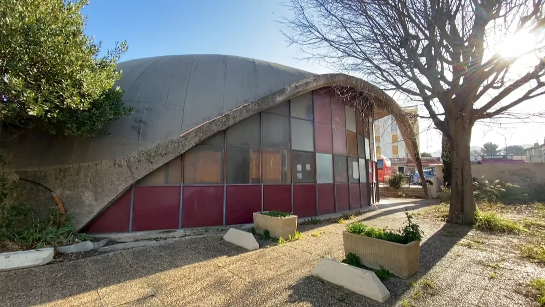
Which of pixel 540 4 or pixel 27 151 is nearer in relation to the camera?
pixel 540 4

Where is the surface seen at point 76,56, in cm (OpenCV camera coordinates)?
(-457, -225, 583)

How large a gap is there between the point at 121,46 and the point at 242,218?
653 cm

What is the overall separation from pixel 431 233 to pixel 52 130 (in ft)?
35.4

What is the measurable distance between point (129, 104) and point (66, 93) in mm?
2947

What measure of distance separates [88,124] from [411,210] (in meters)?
13.2

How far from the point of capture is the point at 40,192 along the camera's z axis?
7.02 m

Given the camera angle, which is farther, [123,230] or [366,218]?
[366,218]

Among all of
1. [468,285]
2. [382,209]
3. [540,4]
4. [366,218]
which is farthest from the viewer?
[382,209]

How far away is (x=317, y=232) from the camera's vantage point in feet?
26.3

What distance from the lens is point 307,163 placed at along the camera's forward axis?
10.2m

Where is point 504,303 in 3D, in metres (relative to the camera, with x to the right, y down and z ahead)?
(3.24, 2.09, 3.49)

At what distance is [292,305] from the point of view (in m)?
3.59

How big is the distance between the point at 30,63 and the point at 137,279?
4978 mm

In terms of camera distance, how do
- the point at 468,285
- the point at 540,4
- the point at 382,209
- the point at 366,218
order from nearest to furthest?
the point at 468,285, the point at 540,4, the point at 366,218, the point at 382,209

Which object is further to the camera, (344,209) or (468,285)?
(344,209)

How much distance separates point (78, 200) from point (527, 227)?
13.7 metres

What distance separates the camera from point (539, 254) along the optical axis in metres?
5.32

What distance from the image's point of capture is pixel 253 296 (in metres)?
3.89

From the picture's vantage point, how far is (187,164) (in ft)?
26.5

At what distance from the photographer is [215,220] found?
26.9ft

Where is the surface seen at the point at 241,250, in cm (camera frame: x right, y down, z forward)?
(-78, 243, 625)

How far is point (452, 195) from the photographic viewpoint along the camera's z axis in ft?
28.7
